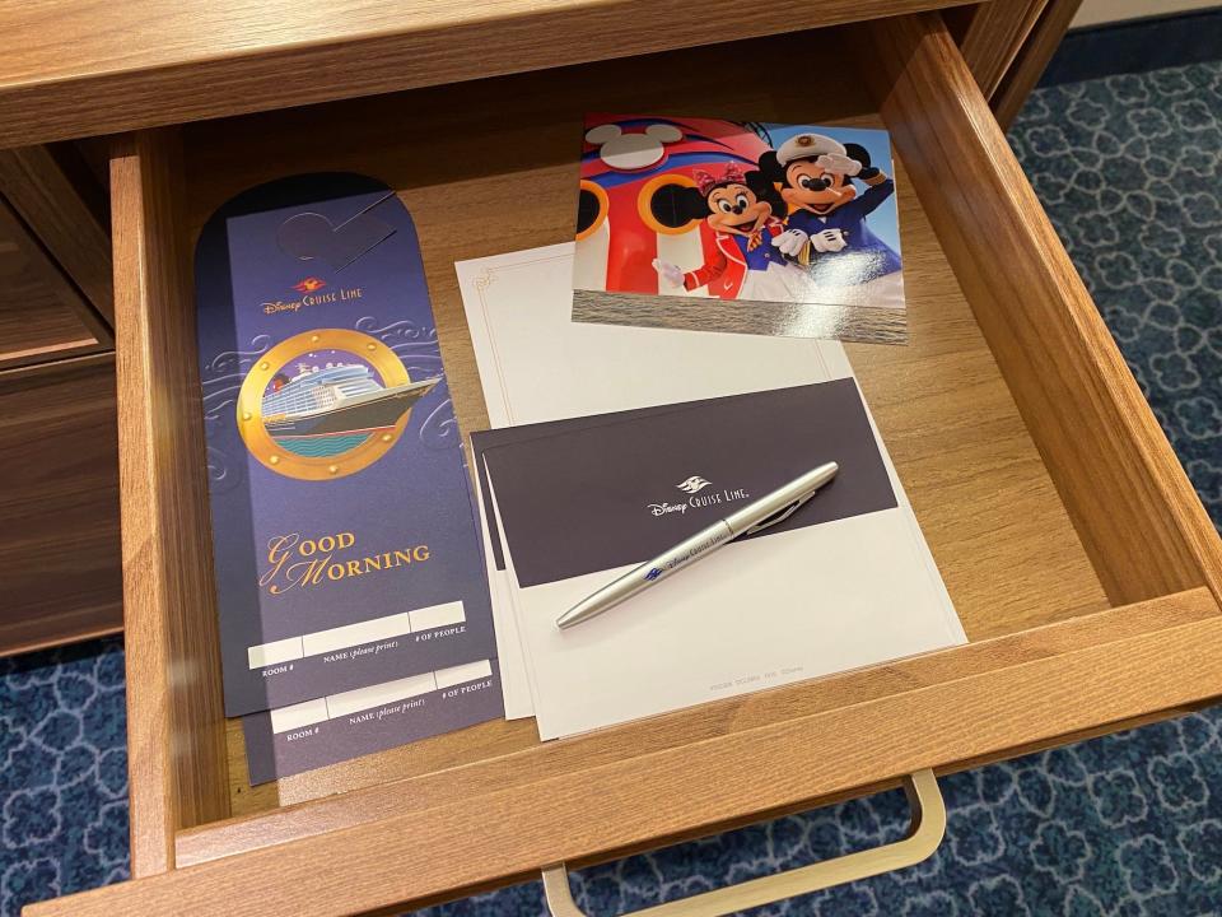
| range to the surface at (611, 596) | 0.618m |
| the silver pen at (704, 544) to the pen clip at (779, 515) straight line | 0.039m |
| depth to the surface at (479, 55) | 0.598m |
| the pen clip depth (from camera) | 0.644m |
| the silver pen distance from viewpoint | 0.629m |
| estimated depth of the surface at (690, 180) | 0.714m |
